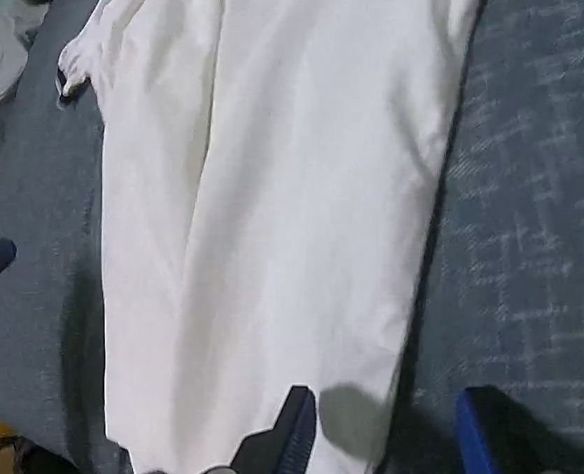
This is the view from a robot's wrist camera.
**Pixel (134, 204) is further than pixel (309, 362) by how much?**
12.6 cm.

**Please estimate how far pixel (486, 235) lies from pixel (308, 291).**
6.8 cm.

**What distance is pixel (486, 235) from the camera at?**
12.0 cm.

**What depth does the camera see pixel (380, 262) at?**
13.8 cm.

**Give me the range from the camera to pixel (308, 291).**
15.8 cm.

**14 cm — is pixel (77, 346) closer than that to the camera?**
No.

